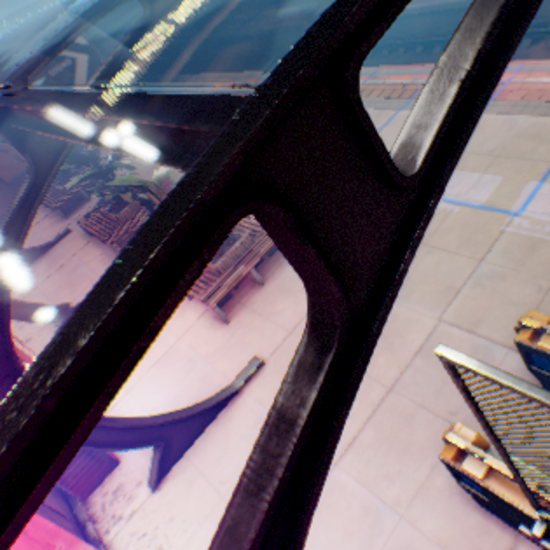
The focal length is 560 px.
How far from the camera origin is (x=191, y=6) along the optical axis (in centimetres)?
3640

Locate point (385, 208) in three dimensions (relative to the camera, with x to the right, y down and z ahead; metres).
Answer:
(0.62, -0.37, 3.01)

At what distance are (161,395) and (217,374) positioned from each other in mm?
1444

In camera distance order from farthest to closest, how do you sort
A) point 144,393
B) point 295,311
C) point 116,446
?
point 144,393
point 295,311
point 116,446

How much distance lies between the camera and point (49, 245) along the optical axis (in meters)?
23.1

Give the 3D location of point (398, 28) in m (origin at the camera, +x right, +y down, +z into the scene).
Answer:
(5.53, -10.99, 23.12)

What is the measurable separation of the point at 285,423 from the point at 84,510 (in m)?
10.1

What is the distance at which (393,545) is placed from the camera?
8073mm

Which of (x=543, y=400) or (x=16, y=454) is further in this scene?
(x=543, y=400)

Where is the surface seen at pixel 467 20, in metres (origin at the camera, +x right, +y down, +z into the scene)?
(1.22, -1.61, 3.22)

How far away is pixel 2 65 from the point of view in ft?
92.4

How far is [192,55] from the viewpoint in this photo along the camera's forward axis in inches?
1571

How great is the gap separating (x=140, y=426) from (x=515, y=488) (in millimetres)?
6763

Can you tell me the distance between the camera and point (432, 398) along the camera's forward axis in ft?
30.1

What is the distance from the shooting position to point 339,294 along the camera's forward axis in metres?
2.89

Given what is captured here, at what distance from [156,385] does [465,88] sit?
11.6 m

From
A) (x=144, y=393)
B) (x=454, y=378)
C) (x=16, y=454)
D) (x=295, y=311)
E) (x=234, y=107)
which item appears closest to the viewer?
(x=16, y=454)

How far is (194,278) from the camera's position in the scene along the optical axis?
2421 mm

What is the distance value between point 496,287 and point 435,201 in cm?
744

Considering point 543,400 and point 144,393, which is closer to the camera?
point 543,400

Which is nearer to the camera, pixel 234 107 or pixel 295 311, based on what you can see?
pixel 234 107

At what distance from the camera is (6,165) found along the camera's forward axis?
28797 millimetres

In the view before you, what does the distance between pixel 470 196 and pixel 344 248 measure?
390 inches
